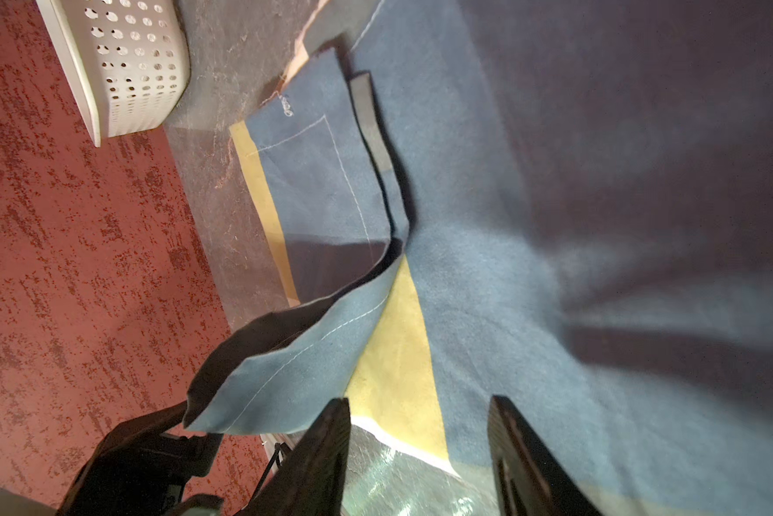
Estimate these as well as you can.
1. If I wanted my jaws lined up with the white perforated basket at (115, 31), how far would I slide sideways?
10.6 in left.
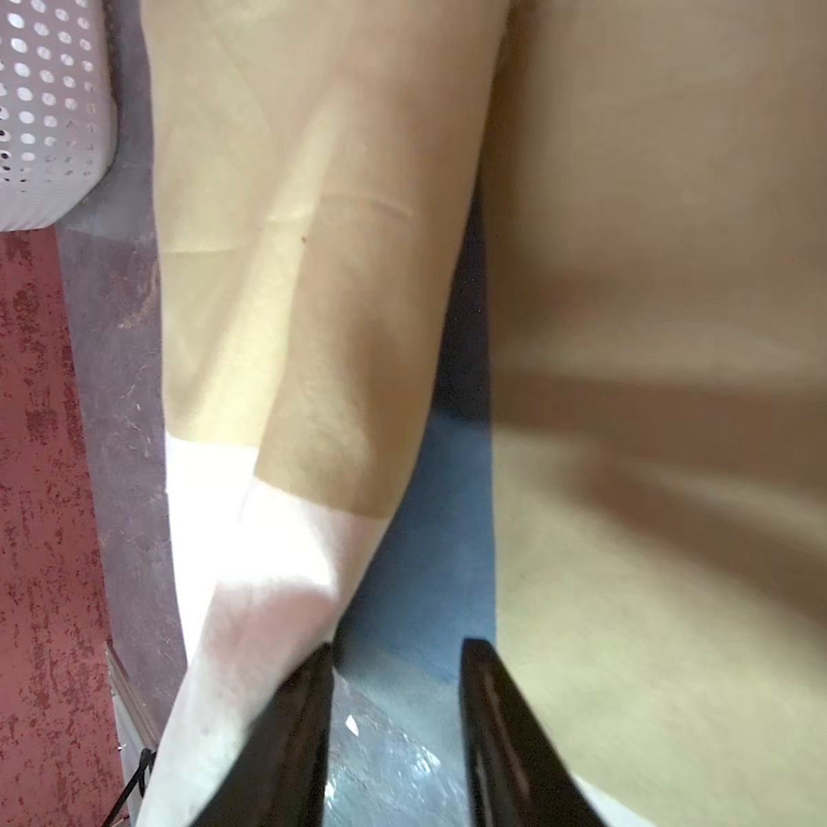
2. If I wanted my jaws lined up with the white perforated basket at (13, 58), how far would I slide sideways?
9.0 in left.
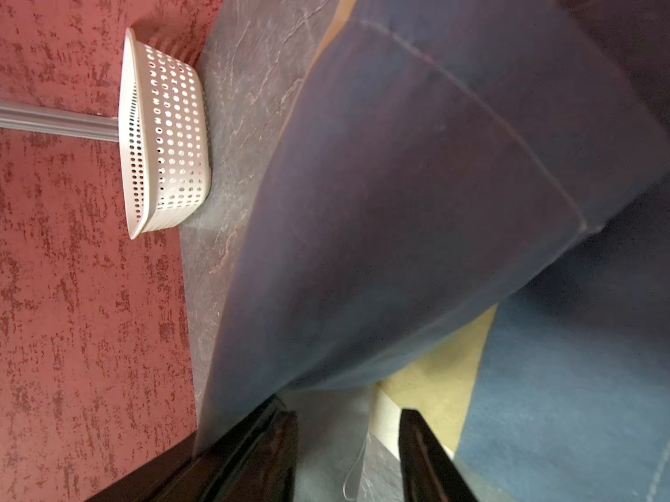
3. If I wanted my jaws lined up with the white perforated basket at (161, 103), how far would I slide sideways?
9.5 in left.
